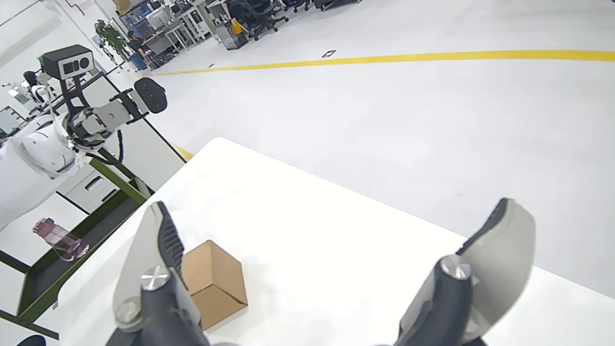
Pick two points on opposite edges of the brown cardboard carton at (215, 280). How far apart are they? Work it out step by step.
True size ≈ 11.3 cm
Edges: (201, 244), (229, 315)
Size in pixels = √((229 − 201)² + (315 − 244)²) = 76 px
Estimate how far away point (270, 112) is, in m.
2.239
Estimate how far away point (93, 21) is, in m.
5.021
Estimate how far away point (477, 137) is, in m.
1.221
